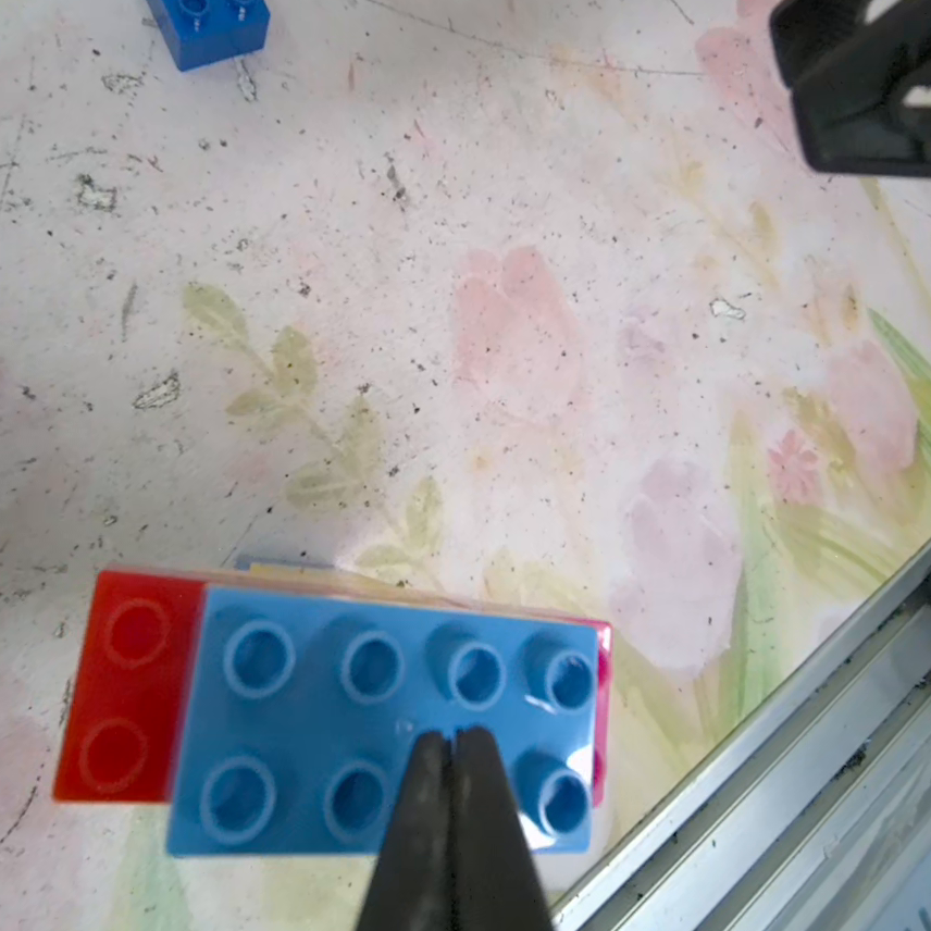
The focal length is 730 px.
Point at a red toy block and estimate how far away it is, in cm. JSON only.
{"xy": [116, 765], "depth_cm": 11.0}
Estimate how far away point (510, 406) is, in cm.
27.5
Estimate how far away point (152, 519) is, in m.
0.224
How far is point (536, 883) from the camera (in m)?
0.070
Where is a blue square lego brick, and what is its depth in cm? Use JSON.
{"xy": [327, 683], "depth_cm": 10.7}
